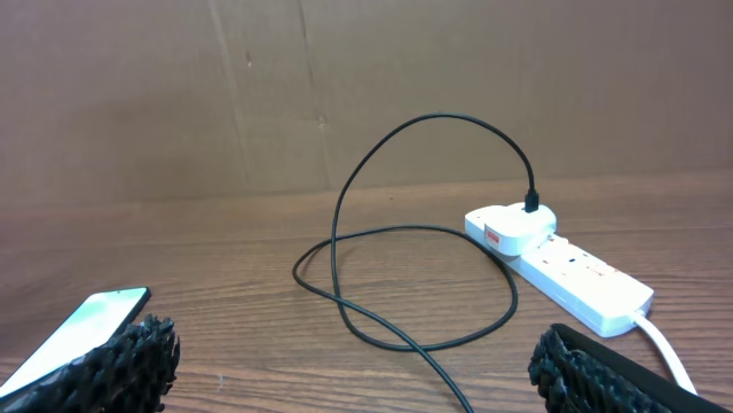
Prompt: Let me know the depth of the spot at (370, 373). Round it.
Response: roughly 30 centimetres

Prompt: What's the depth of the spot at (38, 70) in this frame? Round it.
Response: roughly 65 centimetres

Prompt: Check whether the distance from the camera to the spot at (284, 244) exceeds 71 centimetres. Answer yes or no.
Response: no

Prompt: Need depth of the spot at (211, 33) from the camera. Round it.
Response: roughly 58 centimetres

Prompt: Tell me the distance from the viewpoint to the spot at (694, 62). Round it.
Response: roughly 50 centimetres

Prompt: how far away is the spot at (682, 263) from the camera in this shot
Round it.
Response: roughly 37 centimetres

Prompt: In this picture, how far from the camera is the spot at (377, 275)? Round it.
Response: roughly 42 centimetres

